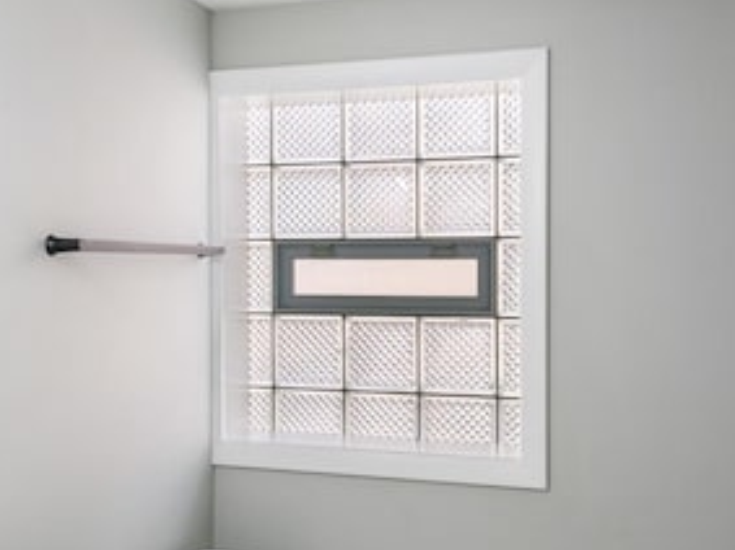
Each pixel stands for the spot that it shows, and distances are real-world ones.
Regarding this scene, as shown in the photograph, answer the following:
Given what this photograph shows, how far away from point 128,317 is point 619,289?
1229 mm

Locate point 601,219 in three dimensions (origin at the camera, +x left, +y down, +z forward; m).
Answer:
(-0.59, -0.14, 2.36)

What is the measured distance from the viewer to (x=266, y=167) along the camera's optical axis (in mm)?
2747

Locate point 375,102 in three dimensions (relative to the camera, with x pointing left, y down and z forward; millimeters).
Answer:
(-20, -487, 2661)

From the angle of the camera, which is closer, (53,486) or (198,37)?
(53,486)

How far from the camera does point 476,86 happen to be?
8.32 ft

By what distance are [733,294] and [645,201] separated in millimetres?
314

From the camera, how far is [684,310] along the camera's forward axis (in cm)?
228

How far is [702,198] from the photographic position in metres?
2.28

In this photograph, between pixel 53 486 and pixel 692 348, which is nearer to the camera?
pixel 53 486

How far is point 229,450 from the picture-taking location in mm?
2600

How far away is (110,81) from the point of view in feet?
7.06

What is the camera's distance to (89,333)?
6.66 feet

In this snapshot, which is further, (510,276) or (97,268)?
(510,276)

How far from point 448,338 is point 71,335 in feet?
3.50

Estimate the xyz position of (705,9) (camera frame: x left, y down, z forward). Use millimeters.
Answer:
(-813, -635, 2293)

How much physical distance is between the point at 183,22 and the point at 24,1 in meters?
0.71

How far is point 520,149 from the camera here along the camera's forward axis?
2.47 m

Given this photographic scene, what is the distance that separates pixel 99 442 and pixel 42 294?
399 mm

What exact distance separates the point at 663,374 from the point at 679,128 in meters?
0.61

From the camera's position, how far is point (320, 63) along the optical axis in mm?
2586
